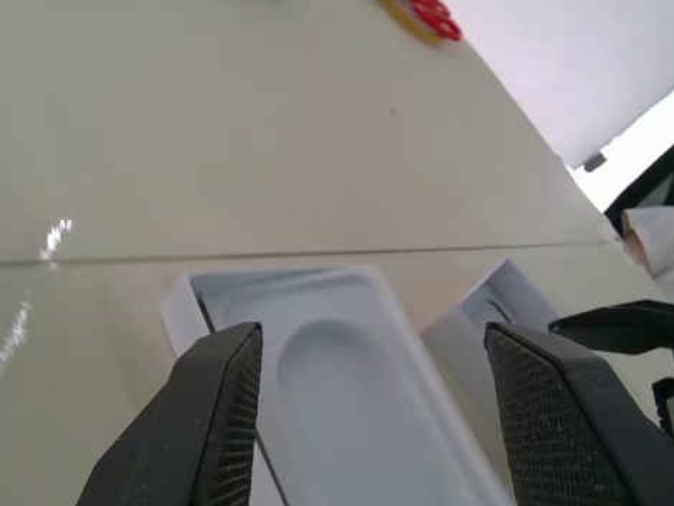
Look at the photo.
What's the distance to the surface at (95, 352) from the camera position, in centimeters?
approx. 17.6 cm

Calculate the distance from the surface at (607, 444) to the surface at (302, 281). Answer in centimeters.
approx. 19.1 cm

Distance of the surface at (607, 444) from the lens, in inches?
approx. 2.5 in

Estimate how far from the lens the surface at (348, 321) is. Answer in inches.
approx. 10.0 in

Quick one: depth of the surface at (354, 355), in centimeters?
approx. 24.2 cm

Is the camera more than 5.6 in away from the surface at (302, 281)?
yep

